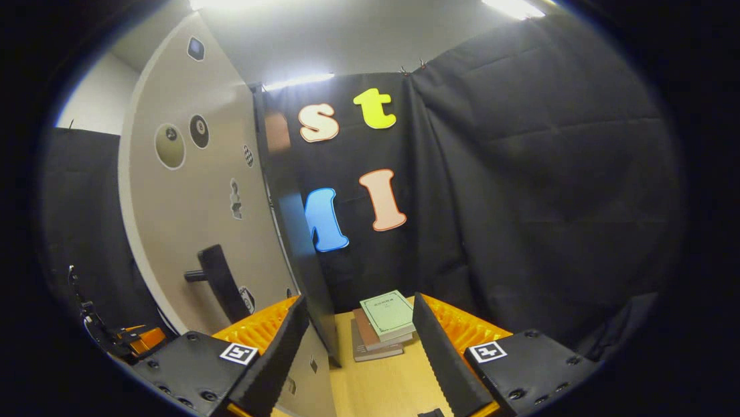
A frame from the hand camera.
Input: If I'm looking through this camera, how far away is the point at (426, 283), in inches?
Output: Approx. 37.8 in.
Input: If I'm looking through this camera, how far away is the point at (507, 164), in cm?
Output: Approx. 67.7 cm.
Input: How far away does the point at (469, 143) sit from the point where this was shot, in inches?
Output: Approx. 31.6 in.
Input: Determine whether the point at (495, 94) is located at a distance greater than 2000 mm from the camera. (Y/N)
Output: N.
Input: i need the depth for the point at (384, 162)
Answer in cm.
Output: Approx. 96.7 cm.
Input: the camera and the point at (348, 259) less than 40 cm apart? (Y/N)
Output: N.
